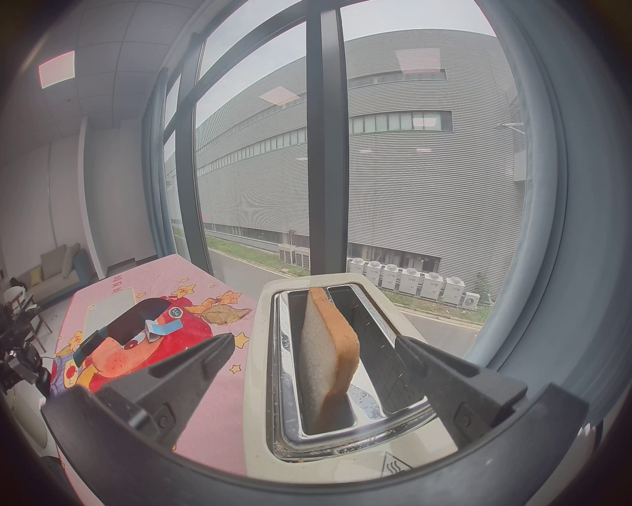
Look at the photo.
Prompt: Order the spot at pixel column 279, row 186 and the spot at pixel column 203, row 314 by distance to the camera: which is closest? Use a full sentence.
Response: Comparing the spot at pixel column 279, row 186 and the spot at pixel column 203, row 314, the smaller distance from the camera belongs to the spot at pixel column 203, row 314.

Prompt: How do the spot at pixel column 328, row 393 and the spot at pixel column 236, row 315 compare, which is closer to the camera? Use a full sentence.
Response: Of the spot at pixel column 328, row 393 and the spot at pixel column 236, row 315, the one in front from the camera's view is the spot at pixel column 328, row 393.

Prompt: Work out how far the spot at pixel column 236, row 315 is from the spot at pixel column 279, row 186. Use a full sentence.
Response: The actual distance between the spot at pixel column 236, row 315 and the spot at pixel column 279, row 186 is close to 0.657 meters.

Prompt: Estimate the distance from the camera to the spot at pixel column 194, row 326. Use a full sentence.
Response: The spot at pixel column 194, row 326 has a depth from the camera of 0.328 meters.

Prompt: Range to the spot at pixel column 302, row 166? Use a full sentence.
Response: The depth of the spot at pixel column 302, row 166 is 0.721 meters.

